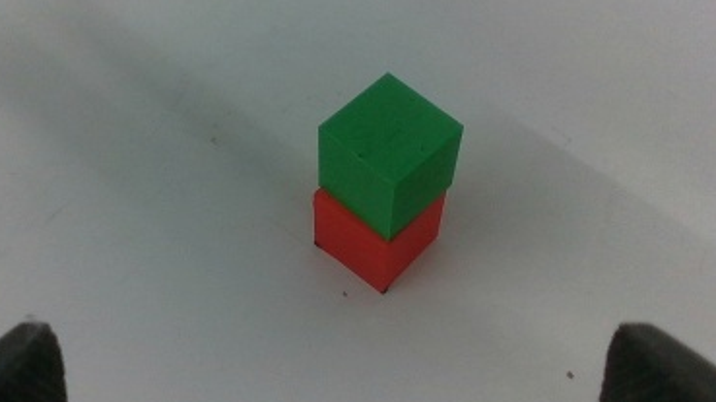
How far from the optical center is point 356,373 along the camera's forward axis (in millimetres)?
454

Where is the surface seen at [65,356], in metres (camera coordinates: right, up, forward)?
(-0.153, -0.081, 0.450)

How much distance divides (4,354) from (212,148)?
0.436 m

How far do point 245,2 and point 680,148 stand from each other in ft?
0.971

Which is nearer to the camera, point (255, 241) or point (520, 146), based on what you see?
point (255, 241)

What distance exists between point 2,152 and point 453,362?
295 mm

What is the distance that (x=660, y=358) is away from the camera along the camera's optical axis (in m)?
0.108

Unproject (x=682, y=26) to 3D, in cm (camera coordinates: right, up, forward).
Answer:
(21.6, 11.8, 61.1)

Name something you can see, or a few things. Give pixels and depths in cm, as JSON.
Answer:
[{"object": "green cube", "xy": [389, 150], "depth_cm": 40.9}, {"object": "red cube", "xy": [373, 241], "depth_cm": 45.1}]

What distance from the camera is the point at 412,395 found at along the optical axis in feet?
1.478

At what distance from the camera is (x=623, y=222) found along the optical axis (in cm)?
51.8

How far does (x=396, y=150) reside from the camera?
0.409 meters

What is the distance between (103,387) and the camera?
44.2cm

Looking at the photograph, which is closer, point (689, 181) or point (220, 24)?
point (689, 181)

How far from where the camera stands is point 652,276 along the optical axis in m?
0.499

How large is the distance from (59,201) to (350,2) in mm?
243

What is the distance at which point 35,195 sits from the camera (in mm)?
506

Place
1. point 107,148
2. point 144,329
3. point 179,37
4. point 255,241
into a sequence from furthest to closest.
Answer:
point 179,37, point 107,148, point 255,241, point 144,329
